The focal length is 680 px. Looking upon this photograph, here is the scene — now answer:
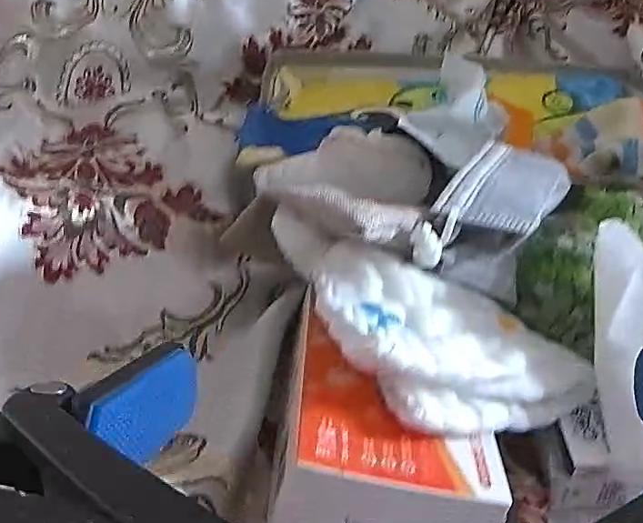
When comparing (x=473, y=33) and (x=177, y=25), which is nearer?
(x=177, y=25)

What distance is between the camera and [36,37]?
52.1 cm

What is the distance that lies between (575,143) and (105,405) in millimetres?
380

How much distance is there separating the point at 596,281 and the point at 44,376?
0.797ft

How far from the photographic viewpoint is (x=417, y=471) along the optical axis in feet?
0.715

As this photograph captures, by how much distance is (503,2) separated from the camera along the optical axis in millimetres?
754

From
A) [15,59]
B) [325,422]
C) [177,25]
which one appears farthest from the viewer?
[177,25]

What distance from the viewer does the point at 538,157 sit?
336mm

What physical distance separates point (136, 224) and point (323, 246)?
131 millimetres

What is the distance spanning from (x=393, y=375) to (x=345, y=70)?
0.426 meters

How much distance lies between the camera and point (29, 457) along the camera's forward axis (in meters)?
0.085

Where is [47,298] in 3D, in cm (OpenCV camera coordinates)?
(-13.6, 2.1, 31.8)

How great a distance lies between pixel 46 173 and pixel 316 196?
0.673ft

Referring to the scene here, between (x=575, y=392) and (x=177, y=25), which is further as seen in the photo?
(x=177, y=25)

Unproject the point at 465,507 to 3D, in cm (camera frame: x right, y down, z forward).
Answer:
(4.6, 8.3, 21.4)

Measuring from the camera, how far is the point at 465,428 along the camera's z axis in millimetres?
235

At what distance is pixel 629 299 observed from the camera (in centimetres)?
26.5

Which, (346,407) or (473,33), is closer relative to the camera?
(346,407)

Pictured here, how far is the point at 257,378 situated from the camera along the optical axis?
0.271 m

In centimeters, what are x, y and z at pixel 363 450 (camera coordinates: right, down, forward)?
(1.3, 6.3, 22.0)

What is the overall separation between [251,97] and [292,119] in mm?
75

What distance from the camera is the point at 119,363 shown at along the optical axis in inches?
11.52

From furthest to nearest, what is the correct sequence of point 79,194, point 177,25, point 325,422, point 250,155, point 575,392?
point 177,25 → point 250,155 → point 79,194 → point 575,392 → point 325,422
